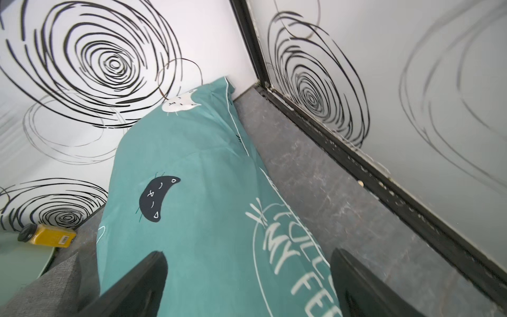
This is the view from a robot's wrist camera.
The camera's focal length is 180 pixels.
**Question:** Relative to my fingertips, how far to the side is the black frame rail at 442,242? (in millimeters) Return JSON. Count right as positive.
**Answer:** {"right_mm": 282}

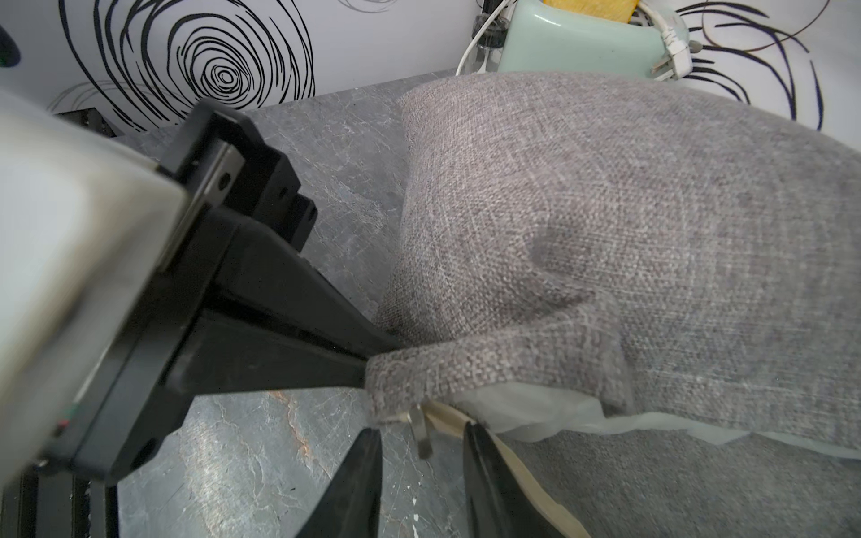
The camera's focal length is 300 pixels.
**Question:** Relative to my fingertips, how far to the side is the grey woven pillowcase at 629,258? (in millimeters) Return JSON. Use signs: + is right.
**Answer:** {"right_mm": 73}

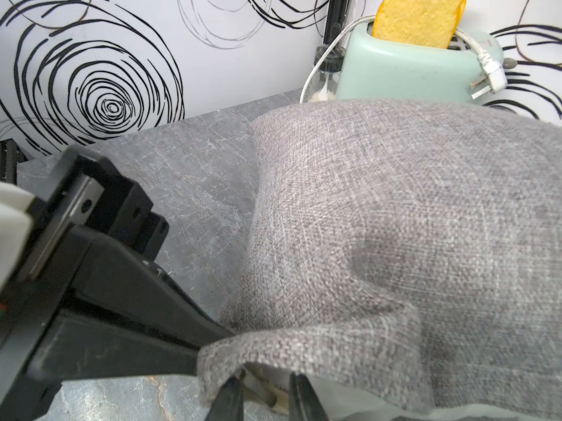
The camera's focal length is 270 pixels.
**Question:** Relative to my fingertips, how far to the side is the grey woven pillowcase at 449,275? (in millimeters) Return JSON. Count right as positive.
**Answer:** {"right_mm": 76}

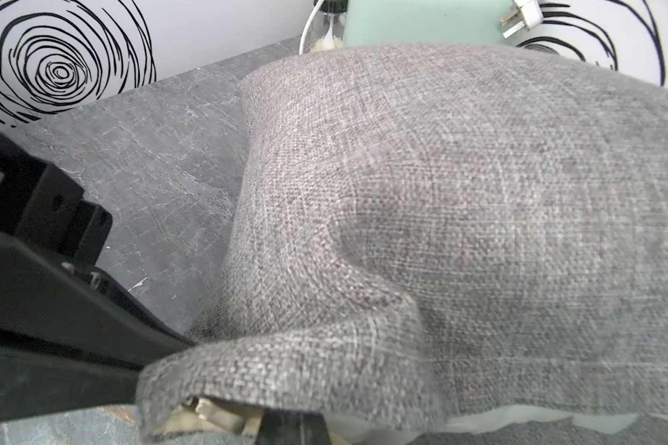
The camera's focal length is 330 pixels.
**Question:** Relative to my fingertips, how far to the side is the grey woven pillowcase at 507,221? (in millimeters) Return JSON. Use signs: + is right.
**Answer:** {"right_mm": 73}

